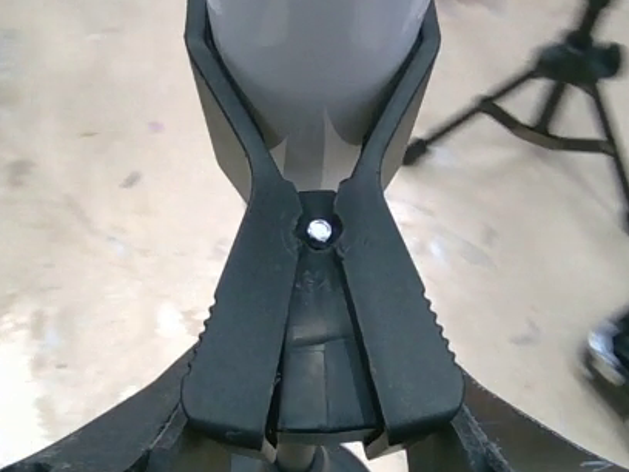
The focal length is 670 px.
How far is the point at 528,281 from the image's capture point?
41.0cm

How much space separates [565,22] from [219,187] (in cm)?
31.1

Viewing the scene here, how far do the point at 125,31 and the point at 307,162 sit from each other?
16.97 inches

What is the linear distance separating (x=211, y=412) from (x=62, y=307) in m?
0.338

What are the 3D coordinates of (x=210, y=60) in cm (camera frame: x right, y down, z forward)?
(-2.1, -3.5, 13.7)

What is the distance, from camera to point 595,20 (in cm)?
36.4

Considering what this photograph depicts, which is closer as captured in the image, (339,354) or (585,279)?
(339,354)

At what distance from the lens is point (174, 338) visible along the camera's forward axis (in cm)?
38.8

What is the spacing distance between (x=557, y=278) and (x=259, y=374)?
13.93 inches

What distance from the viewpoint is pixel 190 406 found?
3.57 inches

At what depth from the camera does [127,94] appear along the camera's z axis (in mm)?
492

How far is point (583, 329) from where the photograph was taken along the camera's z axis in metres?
0.392

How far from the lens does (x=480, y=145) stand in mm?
468

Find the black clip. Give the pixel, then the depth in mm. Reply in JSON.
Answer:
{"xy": [321, 303], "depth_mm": 107}

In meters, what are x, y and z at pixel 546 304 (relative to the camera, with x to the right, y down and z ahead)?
(0.140, 0.042, 0.401)

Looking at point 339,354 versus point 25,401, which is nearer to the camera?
point 339,354

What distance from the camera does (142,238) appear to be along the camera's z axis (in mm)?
426

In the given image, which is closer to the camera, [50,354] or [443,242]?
[50,354]
